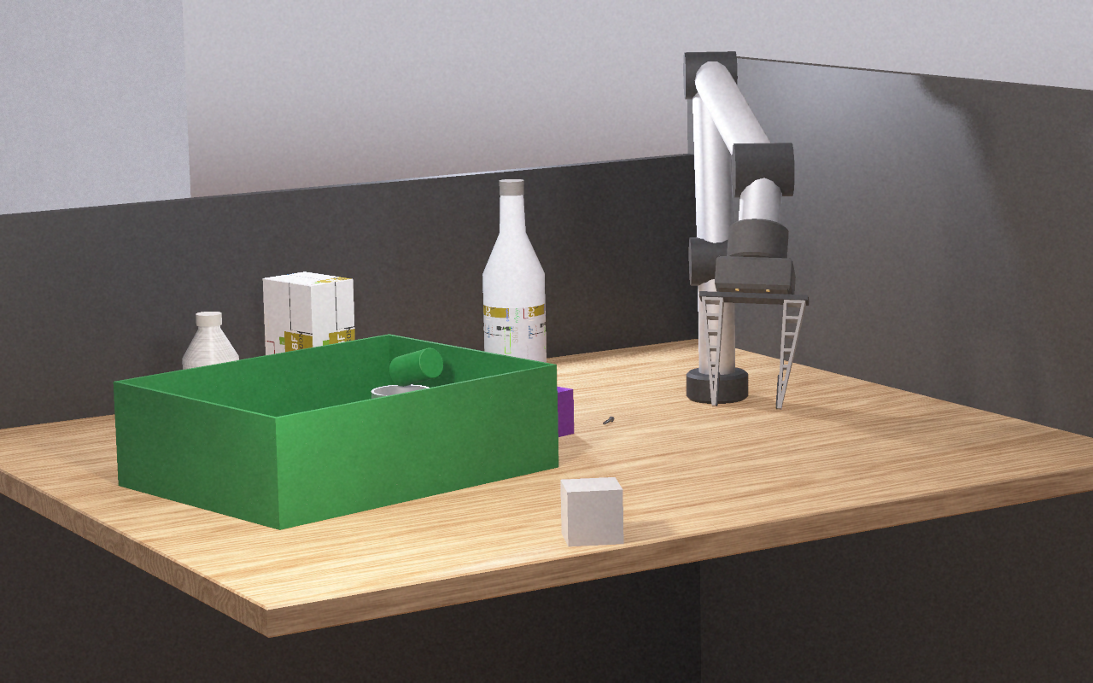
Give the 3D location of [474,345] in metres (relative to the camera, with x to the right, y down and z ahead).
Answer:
(-0.099, 0.005, 3.777)

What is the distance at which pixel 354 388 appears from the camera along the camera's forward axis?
3.331 metres

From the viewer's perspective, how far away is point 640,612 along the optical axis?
156.85 inches

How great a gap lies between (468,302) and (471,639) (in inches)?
18.68

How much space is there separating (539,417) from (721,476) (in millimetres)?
218

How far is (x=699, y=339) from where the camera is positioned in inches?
138.60

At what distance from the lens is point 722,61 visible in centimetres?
352.5

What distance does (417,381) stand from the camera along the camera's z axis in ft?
10.511

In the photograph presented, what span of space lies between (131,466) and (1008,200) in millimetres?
1100

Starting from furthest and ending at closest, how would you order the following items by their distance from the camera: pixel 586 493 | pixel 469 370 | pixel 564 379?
pixel 564 379
pixel 469 370
pixel 586 493

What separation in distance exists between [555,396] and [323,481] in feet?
1.114

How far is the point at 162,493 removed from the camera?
305.6cm

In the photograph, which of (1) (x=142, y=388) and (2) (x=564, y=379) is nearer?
(1) (x=142, y=388)

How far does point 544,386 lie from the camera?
3137 mm

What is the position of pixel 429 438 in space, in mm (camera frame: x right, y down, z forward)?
(-128, 106, 3029)

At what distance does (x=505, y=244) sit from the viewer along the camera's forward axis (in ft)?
11.017

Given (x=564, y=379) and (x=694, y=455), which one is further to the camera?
(x=564, y=379)

